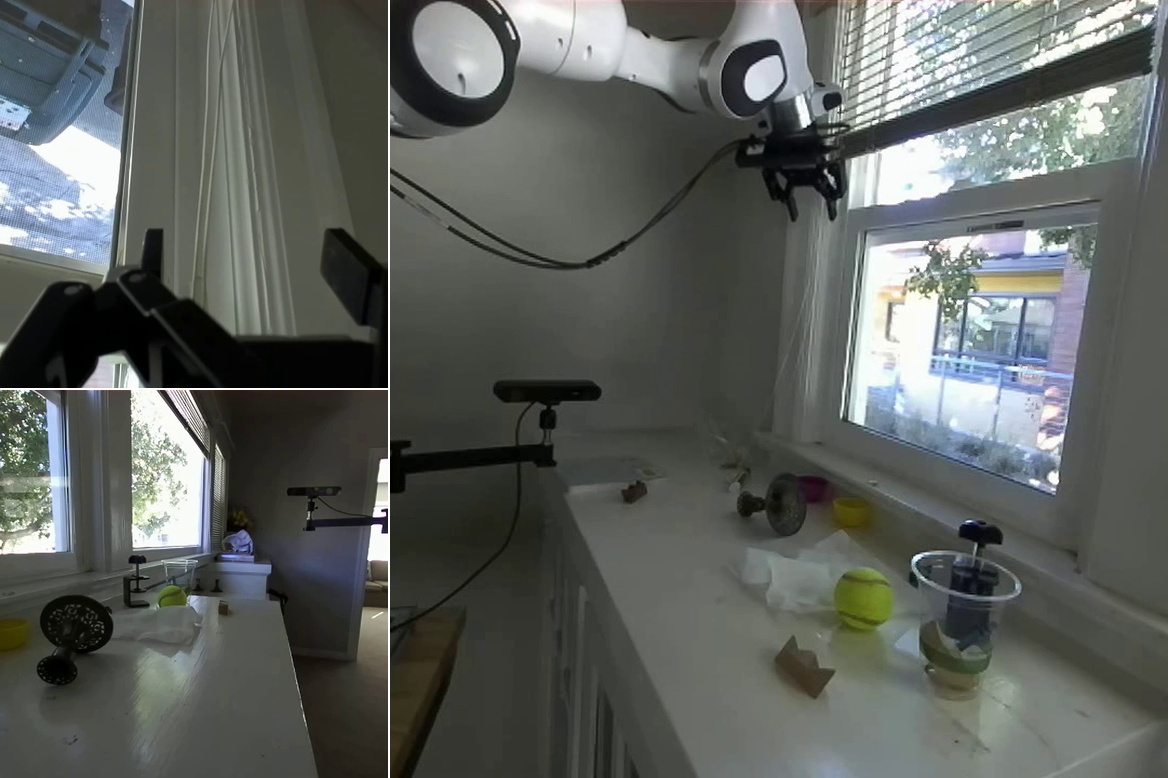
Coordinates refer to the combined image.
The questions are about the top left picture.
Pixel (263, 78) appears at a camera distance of 32cm.
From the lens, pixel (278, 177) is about 28cm away.
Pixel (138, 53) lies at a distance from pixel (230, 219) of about 16cm.
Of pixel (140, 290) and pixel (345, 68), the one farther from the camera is pixel (345, 68).
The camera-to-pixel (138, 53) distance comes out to 32cm.
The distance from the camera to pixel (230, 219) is 27cm.
